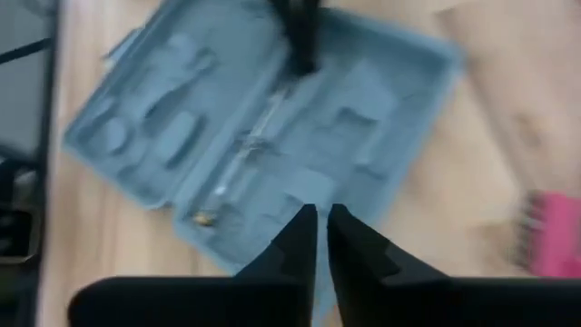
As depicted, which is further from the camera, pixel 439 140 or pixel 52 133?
pixel 52 133

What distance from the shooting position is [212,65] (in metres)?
0.259

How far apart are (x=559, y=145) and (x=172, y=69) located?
0.987ft

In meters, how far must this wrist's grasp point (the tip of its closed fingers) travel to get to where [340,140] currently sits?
0.109

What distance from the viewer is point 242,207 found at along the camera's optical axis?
0.708 feet

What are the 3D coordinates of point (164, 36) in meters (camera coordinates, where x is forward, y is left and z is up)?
(0.280, 0.122, 0.123)

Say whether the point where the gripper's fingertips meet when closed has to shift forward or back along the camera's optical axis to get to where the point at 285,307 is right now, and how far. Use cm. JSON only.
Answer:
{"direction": "back", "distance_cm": 7.4}

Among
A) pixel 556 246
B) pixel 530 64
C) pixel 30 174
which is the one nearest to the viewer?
pixel 556 246

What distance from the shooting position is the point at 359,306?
6.9 cm

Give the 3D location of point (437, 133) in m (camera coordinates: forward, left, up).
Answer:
(0.202, -0.100, 0.022)

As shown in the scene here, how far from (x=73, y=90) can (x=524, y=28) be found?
0.399 meters

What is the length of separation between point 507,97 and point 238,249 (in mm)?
213

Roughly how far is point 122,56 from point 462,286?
325 millimetres

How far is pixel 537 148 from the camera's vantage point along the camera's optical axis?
0.185 meters

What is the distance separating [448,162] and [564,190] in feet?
0.214

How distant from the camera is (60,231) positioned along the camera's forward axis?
0.246 m

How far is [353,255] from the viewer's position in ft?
0.237

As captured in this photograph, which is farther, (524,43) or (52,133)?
(52,133)

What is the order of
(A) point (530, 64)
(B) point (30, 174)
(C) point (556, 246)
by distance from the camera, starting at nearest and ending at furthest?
(C) point (556, 246), (A) point (530, 64), (B) point (30, 174)

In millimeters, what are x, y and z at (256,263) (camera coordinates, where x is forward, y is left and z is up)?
(63, 8, -21)

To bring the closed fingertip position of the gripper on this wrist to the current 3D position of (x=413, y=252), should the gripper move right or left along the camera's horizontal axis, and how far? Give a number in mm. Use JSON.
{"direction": "right", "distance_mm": 65}

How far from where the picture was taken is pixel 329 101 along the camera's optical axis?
22.1cm

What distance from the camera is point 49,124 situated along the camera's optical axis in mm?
287

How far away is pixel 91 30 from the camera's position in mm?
316

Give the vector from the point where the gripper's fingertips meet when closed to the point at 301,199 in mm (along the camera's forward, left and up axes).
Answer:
(95, 4, -5)
